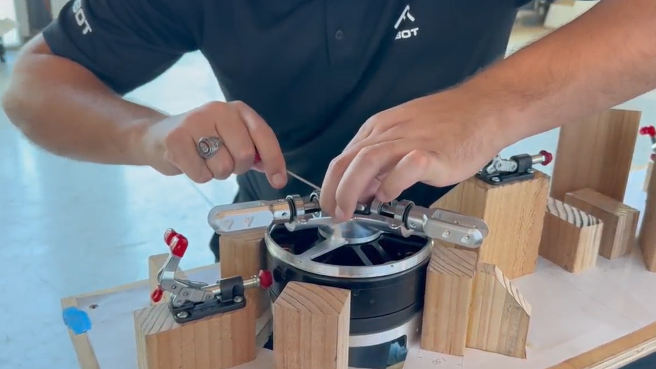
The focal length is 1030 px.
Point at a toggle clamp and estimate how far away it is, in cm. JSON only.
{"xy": [197, 291], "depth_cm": 77.2}
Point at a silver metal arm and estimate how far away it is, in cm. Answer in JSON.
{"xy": [363, 214], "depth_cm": 81.9}
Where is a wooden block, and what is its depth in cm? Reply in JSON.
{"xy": [504, 219], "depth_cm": 91.4}
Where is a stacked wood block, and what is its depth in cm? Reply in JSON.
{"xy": [194, 339], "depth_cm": 77.1}
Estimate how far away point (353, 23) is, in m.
0.983
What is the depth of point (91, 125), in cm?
92.6
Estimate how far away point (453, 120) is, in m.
0.807
